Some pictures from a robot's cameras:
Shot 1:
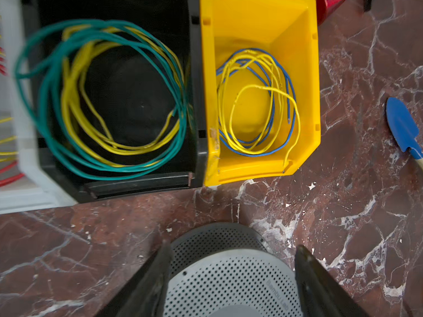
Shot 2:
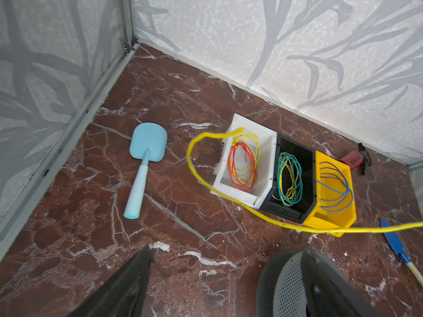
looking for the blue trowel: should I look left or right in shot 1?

right

